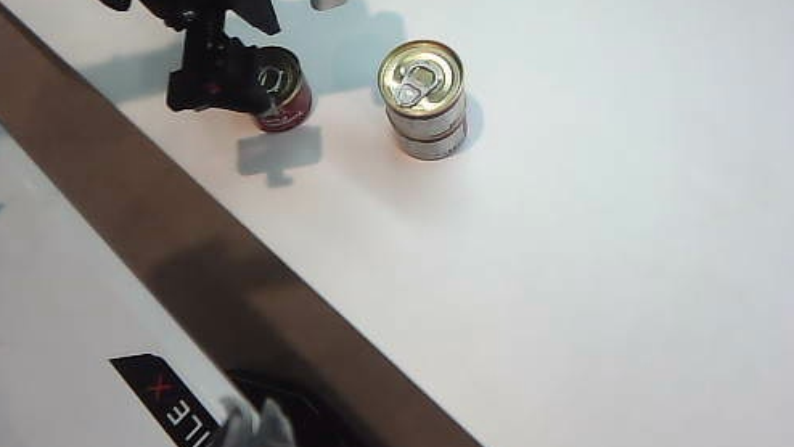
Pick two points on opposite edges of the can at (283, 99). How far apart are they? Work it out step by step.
Real size ≈ 5.9 cm
Edges: (282, 130), (286, 50)
Size in the image = √((286 − 282)² + (130 − 50)²) = 80 px
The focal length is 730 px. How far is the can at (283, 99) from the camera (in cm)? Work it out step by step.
Distance = focal length × real size ÷ size in the image = 730 × 5.9 ÷ 80 = 53.8 cm
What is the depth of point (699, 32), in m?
0.512
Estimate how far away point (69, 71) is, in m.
0.630
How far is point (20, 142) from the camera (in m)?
0.604
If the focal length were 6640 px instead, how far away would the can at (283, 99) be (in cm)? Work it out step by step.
Distance = focal length × real size ÷ size in the image = 6640 × 5.9 ÷ 80 = 489.7 cm
